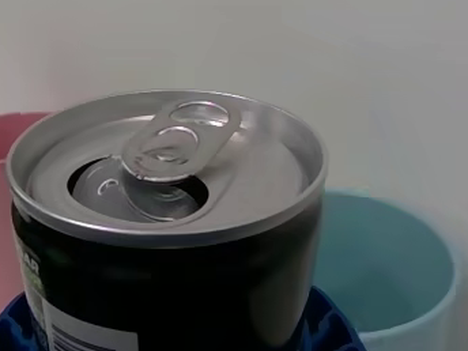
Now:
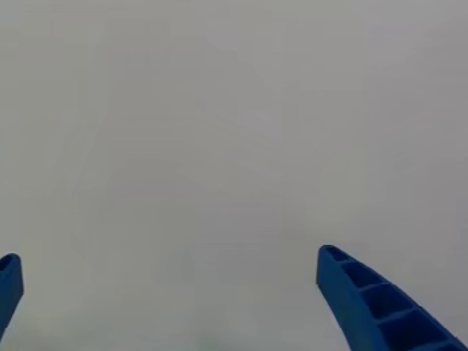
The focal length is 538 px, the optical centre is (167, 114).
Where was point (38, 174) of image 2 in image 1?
[263, 87]
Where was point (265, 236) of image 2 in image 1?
[387, 121]
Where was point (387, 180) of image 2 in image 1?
[453, 87]
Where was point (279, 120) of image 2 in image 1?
[396, 54]
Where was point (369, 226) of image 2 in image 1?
[443, 114]
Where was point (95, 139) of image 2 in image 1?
[297, 66]
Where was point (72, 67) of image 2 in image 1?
[289, 26]
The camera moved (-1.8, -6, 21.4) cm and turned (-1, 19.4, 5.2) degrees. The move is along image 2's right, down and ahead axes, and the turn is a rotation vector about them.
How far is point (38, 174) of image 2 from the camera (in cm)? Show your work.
In image 1: (263, 87)
Lens distortion: small
With the camera's turn undone = (263, 87) rotated by (1, -19.4, -5.2) degrees = (76, 77)
Disparity in y = 77 − 174 = -97 px
Pixels from centre = 77 − 114 = -37 px
Depth = (focal length × move down − pixels from centre × move ahead) ÷ disparity = (538 × (-6) − (-37) × 21.4) ÷ (-97) = (-3228 − (-791.8)) ÷ (-97) = -2436.2 ÷ (-97) = 25.1 cm
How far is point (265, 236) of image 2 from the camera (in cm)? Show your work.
In image 1: (387, 121)
Lens distortion: small
With the camera's turn undone = (387, 121) rotated by (1, -19.4, -5.2) degrees = (193, 101)
Disparity in y = 101 − 236 = -135 px
Pixels from centre = 101 − 114 = -13 px
Depth = (focal length × move down − pixels from centre × move ahead) ÷ disparity = (538 × (-6) − (-13) × 21.4) ÷ (-135) = (-3228 − (-278.2)) ÷ (-135) = -2949.8 ÷ (-135) = 21.9 cm
